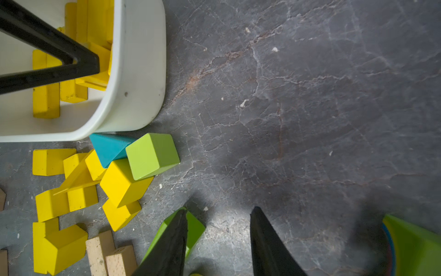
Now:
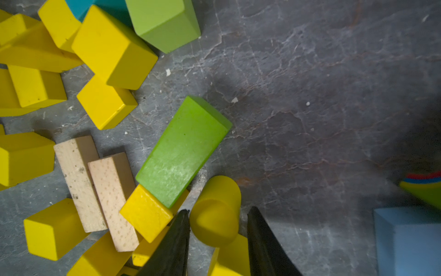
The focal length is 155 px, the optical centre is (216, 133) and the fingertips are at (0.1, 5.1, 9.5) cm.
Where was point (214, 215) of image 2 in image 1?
out of view
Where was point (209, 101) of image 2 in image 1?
[188, 208]
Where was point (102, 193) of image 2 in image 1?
out of view
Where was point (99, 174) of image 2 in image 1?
[112, 267]
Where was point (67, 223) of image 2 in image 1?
out of view
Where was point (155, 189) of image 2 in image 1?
out of view
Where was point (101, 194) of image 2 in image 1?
out of view
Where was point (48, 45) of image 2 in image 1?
[88, 178]
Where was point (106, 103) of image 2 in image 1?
[118, 215]
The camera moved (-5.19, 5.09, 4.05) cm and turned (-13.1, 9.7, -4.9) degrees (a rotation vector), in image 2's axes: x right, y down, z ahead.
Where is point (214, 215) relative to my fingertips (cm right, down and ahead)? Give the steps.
Match in image 1: out of view, so can't triangulate
Depth ≈ 8.4 cm
Right of the camera ≈ -0.1 cm
Down from the camera ≈ 4.1 cm
From the fingertips = (right, down, depth) - fingertips = (-0.1, 4.1, 8.4) - (0.1, 5.1, 9.5) = (-0.2, -1.0, -1.1) cm
Would closing now pinch that exact spot? maybe
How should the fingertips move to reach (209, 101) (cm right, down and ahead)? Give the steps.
Match in image 1: (188, 208)
Lens distortion: small, but non-square pixels can throw off triangulation
Depth ≈ 11.2 cm
Right of the camera = (x - centre x) * depth / focal length = (209 - 216) * 11.2 / 155 = -0.5 cm
Down from the camera = (y - centre y) * depth / focal length = (101 - 133) * 11.2 / 155 = -2.3 cm
From the fingertips = (right, down, depth) - fingertips = (-0.5, -2.3, 11.2) - (0.1, 5.1, 9.5) = (-0.6, -7.4, 1.7) cm
Would closing now pinch that exact spot? no
